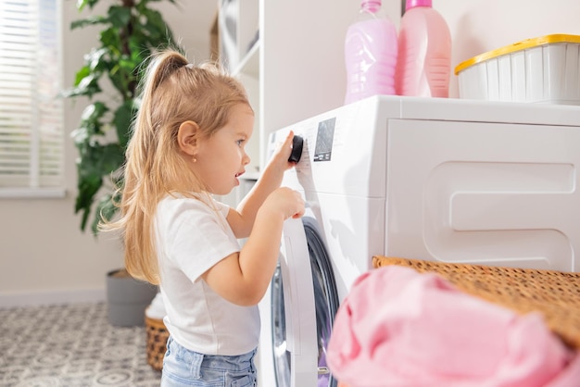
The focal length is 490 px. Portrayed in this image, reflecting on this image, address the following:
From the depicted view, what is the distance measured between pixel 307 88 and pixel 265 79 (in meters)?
0.12

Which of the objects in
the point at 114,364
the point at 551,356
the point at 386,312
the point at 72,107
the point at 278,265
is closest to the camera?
the point at 551,356

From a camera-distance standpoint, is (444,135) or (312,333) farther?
(312,333)

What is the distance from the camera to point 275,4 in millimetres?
1273

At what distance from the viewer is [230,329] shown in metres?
0.86

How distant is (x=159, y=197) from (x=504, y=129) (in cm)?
56

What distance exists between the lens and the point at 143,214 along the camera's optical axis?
0.89 metres

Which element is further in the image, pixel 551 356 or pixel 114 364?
pixel 114 364

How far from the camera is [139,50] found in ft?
7.27

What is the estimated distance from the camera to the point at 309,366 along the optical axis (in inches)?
33.8

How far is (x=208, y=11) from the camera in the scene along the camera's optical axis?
280 centimetres

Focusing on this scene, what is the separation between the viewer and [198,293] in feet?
2.79

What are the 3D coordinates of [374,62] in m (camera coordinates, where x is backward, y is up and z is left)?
(-1.11, 0.30, -0.19)

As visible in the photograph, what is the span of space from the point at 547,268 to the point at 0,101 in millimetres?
2741

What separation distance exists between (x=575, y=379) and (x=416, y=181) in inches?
14.6

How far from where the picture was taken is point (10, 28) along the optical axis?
261 centimetres

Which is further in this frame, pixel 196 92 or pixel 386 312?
pixel 196 92

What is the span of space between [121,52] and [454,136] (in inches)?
78.3

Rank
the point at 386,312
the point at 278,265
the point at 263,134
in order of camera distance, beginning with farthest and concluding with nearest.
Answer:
the point at 263,134 > the point at 278,265 > the point at 386,312

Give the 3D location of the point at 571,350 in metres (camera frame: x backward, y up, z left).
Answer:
(-0.35, -0.11, -0.20)

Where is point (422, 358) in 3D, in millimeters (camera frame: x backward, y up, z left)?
(-371, -125, -101)

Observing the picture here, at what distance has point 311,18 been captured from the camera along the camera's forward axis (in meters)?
1.31

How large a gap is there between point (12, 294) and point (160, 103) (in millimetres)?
2236
